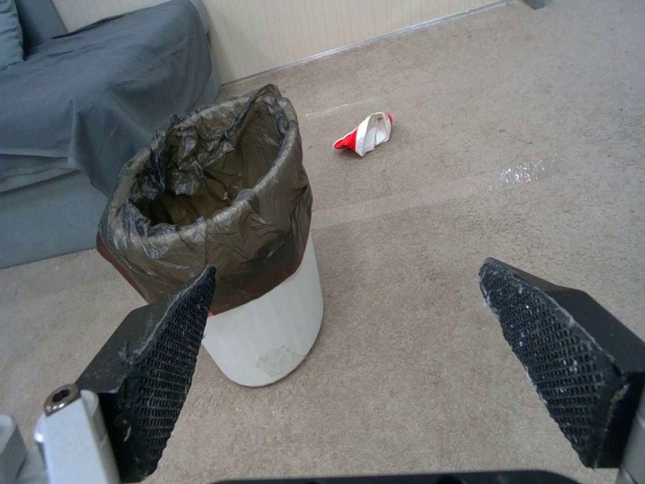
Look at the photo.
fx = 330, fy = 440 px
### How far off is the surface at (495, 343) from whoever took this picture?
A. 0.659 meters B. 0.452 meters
B

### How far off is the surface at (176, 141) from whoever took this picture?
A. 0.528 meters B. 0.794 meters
A

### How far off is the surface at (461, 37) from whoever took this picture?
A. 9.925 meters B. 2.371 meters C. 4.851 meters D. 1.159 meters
D

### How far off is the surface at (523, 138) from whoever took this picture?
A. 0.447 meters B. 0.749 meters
B

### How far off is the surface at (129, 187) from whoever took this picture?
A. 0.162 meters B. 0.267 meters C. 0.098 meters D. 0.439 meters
D

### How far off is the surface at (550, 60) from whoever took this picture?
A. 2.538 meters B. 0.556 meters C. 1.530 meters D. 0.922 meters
D

